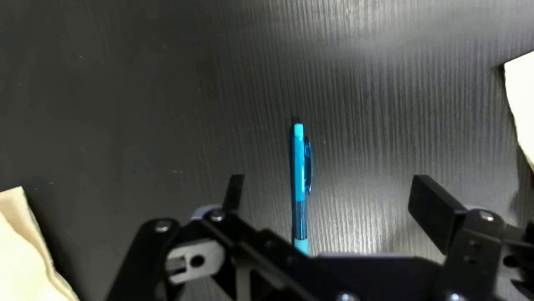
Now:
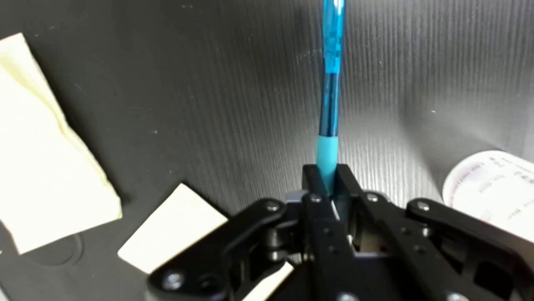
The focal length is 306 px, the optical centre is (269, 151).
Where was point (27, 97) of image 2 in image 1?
[18, 246]
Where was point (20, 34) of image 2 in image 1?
[19, 187]
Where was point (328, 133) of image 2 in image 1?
moved
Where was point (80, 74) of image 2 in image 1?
[73, 222]
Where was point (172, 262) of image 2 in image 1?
on the gripper
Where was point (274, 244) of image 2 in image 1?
on the gripper
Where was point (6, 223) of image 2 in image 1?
out of view
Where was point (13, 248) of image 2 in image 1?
out of view
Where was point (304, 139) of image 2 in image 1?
hidden
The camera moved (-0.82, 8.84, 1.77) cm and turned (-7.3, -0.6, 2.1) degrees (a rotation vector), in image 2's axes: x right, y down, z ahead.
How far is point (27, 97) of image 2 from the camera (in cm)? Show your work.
In image 1: (18, 246)
Lens distortion: small
Without the rotation = (18, 246) rotated by (7.3, 0.6, -2.1) degrees = (34, 213)
Parallax in y = 213 - 97 = 116 px
Pixels from centre = 213 - 151 = 62 px
Depth = (focal length * move down - pixels from centre * move ahead) / parallax = (306 * 8.84 - 62 * 1.77) / 116 = (2705.04 - 109.74) / 116 = 2595.3 / 116 = 22.4 cm
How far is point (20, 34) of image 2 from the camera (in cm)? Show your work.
In image 1: (19, 187)
Lens distortion: small
Without the rotation = (19, 187) rotated by (7.3, 0.6, -2.1) degrees = (27, 157)
Parallax in y = 157 - 34 = 123 px
Pixels from centre = 157 - 151 = 6 px
Depth = (focal length * move down - pixels from centre * move ahead) / parallax = (306 * 8.84 - 6 * 1.77) / 123 = (2705.04 - 10.62) / 123 = 2694.42 / 123 = 21.9 cm
